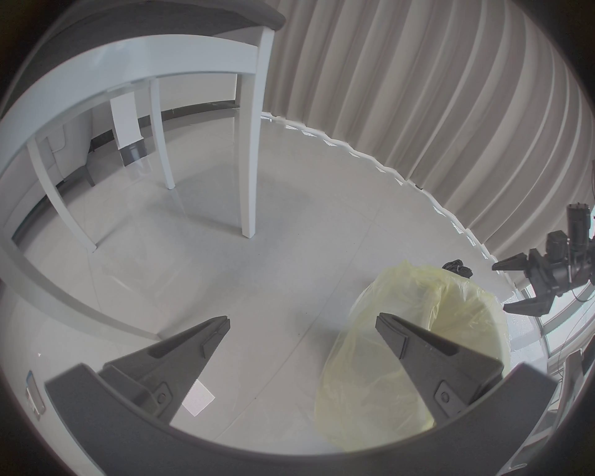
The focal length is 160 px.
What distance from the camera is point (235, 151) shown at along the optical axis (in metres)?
0.730

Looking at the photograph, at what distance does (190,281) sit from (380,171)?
122.2 cm

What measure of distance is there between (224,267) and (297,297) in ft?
0.598

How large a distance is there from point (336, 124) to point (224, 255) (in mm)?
1214

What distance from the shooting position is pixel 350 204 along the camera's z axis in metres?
0.631

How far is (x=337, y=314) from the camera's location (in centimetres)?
34.3

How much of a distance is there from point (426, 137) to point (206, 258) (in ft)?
4.317

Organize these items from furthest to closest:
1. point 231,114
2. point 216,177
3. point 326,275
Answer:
point 231,114
point 216,177
point 326,275

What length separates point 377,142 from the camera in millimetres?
997

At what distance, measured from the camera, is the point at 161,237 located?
35.3 cm

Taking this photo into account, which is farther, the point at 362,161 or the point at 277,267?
the point at 362,161

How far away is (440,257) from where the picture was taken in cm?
57.3

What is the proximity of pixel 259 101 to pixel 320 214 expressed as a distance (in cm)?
40.0

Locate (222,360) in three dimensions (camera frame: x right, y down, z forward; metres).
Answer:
(-0.139, 0.225, 0.236)

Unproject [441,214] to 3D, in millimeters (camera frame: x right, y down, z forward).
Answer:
(1002, -169, 872)

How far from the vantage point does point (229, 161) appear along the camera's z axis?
2.125 ft

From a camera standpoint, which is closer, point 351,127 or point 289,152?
point 289,152

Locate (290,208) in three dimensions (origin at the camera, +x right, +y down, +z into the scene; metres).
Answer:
(-0.021, -0.102, 0.532)

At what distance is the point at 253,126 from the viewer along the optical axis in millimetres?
213

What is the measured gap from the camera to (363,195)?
705 millimetres

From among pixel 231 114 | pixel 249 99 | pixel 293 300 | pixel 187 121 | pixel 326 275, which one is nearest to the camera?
pixel 249 99

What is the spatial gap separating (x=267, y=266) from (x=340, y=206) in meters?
0.379
